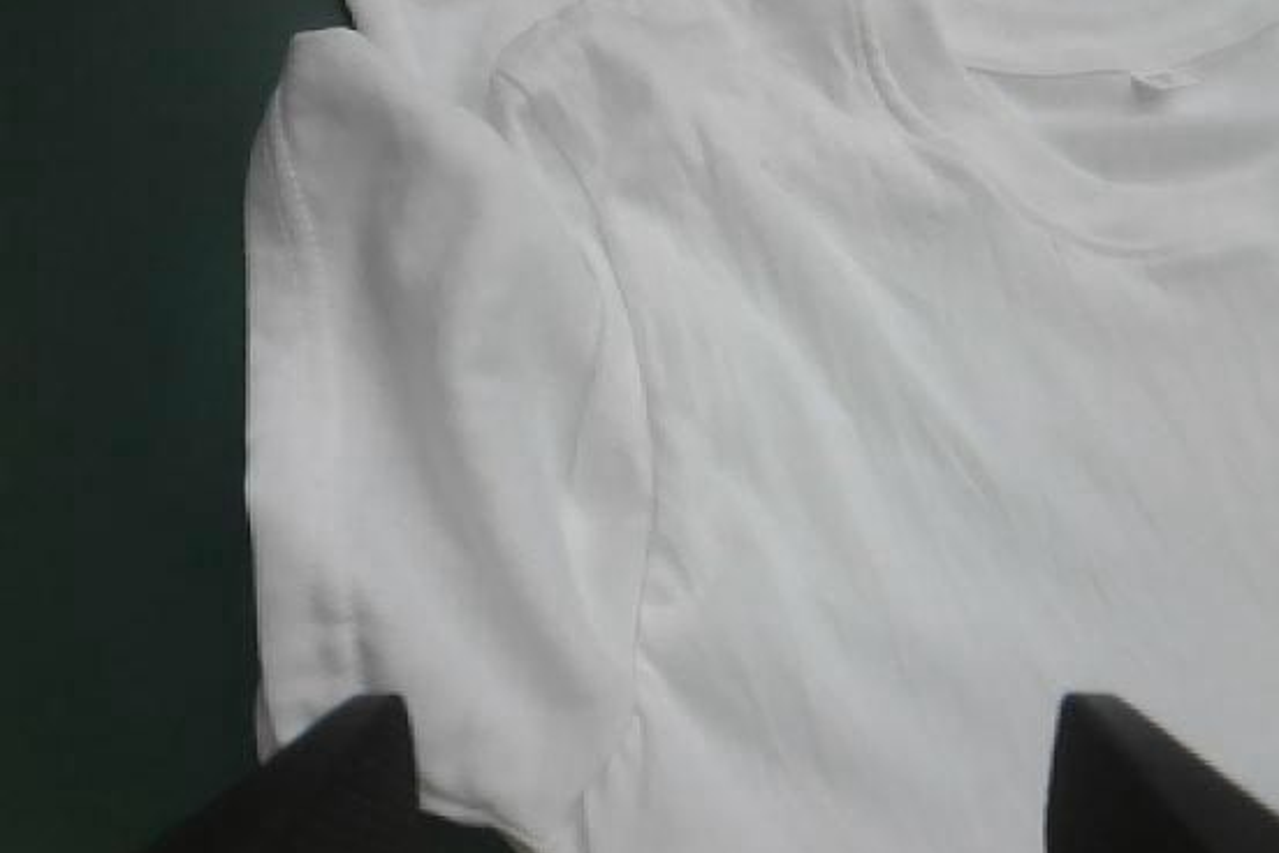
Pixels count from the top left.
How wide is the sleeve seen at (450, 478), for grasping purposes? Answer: Approximately 9.1 cm.
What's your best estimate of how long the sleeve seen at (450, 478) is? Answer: Approximately 16.5 cm.
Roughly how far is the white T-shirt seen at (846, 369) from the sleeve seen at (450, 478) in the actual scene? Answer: Approximately 10.5 cm.
